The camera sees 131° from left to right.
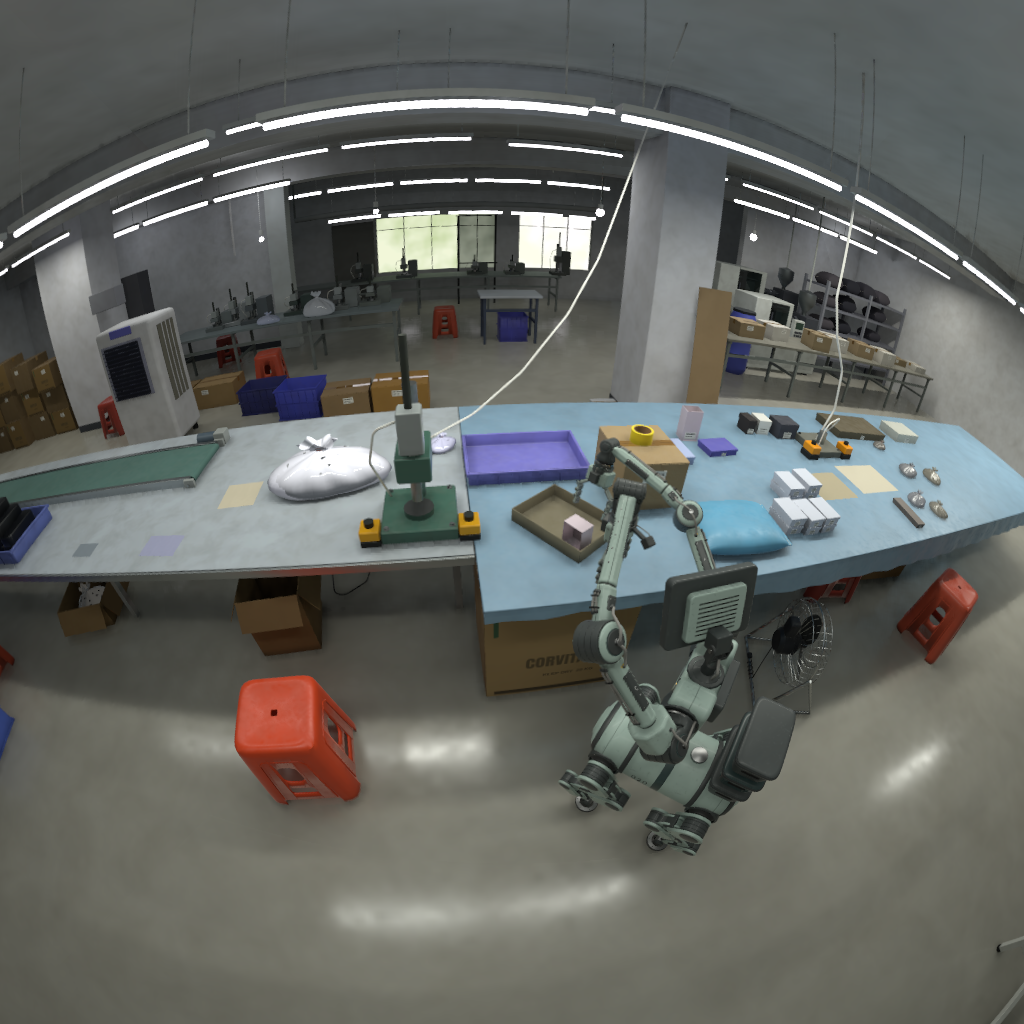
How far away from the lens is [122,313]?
4.051 meters

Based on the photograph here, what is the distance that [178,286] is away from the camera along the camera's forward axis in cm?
552.3

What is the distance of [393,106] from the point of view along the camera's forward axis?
3.429 feet

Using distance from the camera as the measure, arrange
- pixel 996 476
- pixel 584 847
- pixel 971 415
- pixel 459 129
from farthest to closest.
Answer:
pixel 971 415 → pixel 459 129 → pixel 996 476 → pixel 584 847

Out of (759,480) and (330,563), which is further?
(759,480)

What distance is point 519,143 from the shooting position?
3.309 metres

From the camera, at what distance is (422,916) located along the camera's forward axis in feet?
3.727

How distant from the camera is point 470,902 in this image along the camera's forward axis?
1197 millimetres

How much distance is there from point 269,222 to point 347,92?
424.0 centimetres

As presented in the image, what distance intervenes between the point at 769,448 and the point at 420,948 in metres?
3.053

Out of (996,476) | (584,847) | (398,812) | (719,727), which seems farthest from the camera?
(996,476)

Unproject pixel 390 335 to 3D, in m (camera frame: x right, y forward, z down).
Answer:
(-1.997, 6.788, -2.900)

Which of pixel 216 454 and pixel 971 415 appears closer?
pixel 216 454

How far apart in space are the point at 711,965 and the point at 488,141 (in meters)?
8.153

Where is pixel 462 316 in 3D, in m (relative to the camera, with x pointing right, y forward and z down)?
(-0.932, 7.854, -3.681)

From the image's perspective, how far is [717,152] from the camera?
2555mm

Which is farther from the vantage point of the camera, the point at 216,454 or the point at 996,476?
the point at 996,476

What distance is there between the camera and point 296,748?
123.8 cm

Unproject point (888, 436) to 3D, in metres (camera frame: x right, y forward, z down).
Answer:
(3.181, 2.807, -0.638)

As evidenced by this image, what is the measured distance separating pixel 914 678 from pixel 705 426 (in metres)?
2.155

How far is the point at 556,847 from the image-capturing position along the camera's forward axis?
1.387 m

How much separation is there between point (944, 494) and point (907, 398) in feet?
22.516

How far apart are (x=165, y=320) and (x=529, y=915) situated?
5.316m
